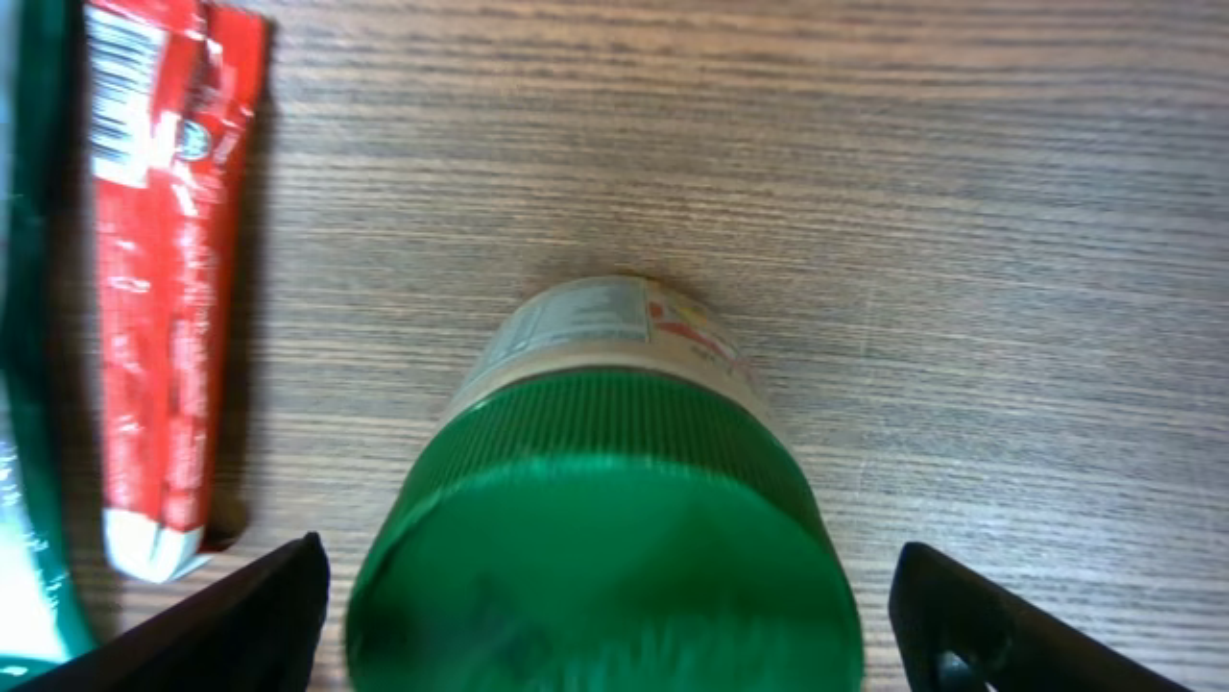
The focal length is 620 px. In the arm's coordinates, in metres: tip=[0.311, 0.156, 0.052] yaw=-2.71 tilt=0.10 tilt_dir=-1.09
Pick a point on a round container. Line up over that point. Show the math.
Round container: pixel (603, 558)
Spot straight below the gripper: (610, 401)
Offset right in the picture ≈ 0.000 m
Offset up in the picture ≈ 0.019 m, after correcting for the viewing angle (in raw pixels, the point is below the landing spot)
Picture right, in the arm's axes = (cos(yaw), sin(yaw)) = (cos(-2.71), sin(-2.71)) = (-0.908, -0.418)
Picture up, in the arm's axes = (-sin(yaw), cos(yaw)) = (0.418, -0.908)
Move = offset right × picture right + offset up × picture up = 0.000 × (-0.908, -0.418) + 0.019 × (0.418, -0.908) = (0.008, -0.017) m
Target = tip + move = (0.311, 0.156) + (0.008, -0.017) = (0.319, 0.139) m
Length of the move = √(0.008² + (-0.017)²) = 0.019 m
Lined up already (within 0.02 m)? 0.019 < 0.02, so yes
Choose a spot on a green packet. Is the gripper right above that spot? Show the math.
Green packet: pixel (45, 633)
Spot straight below the gripper: (610, 401)
Offset right in the picture ≈ -0.160 m
Offset up in the picture ≈ -0.070 m
Picture right, in the arm's axes = (cos(yaw), sin(yaw)) = (cos(-2.71), sin(-2.71)) = (-0.908, -0.418)
Picture up, in the arm's axes = (-sin(yaw), cos(yaw)) = (0.418, -0.908)
Move = offset right × picture right + offset up × picture up = -0.160 × (-0.908, -0.418) + (-0.070) × (0.418, -0.908) = (0.116, 0.130) m
Target = tip + move = (0.311, 0.156) + (0.116, 0.130) = (0.427, 0.286) m
Length of the move = √(0.116² + 0.130²) = 0.174 m
Lined up (within 0.02 m)? 0.174 ≥ 0.02, so no
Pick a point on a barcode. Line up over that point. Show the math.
Barcode: pixel (125, 41)
Spot straight below the gripper: (610, 401)
Offset right in the picture ≈ -0.099 m
Offset up in the picture ≈ 0.082 m
Picture right, in the arm's axes = (cos(yaw), sin(yaw)) = (cos(-2.71), sin(-2.71)) = (-0.908, -0.418)
Picture up, in the arm's axes = (-sin(yaw), cos(yaw)) = (0.418, -0.908)
Move = offset right × picture right + offset up × picture up = -0.099 × (-0.908, -0.418) + 0.082 × (0.418, -0.908) = (0.124, -0.033) m
Target = tip + move = (0.311, 0.156) + (0.124, -0.033) = (0.435, 0.123) m
Length of the move = √(0.124² + (-0.033)²) = 0.128 m
Lined up already (within 0.02 m)? 0.128 ≥ 0.02, so no
